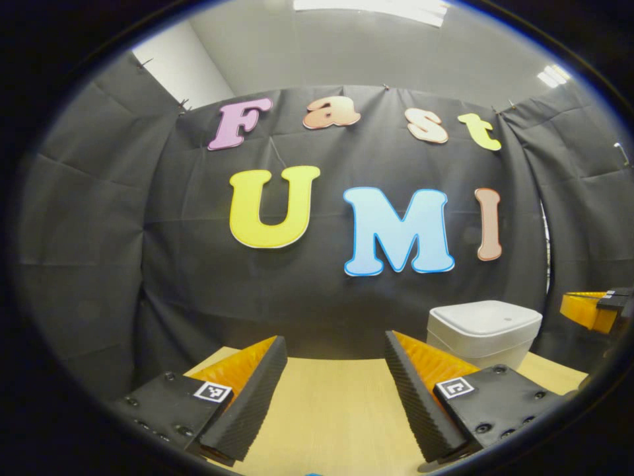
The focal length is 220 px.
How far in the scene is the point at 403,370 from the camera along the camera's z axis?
8.4 cm

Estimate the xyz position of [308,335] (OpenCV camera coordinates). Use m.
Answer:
(-0.037, 0.399, 0.690)

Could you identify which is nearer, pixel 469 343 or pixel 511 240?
pixel 469 343

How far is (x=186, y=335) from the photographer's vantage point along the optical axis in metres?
0.72

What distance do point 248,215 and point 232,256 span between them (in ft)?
0.58

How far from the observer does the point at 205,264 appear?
721 millimetres

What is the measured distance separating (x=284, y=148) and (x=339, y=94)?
0.42 metres

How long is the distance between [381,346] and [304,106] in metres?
1.15

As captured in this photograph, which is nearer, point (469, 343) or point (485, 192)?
point (469, 343)

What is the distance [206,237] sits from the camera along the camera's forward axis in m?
0.73

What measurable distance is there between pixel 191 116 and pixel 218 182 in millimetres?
567

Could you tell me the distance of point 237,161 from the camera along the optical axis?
75.8cm

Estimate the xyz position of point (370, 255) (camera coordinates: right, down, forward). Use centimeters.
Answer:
(17.6, 6.6, 68.2)

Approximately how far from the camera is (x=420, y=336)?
24.50 inches

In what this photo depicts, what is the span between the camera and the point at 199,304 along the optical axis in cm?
71.2

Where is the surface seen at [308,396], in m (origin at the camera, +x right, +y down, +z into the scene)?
(-0.034, 0.502, 0.431)

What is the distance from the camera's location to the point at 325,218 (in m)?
0.72

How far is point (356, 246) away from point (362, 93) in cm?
79.4

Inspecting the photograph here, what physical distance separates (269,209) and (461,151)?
82.1 cm

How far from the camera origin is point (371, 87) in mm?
745

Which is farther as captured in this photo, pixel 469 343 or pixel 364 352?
pixel 364 352
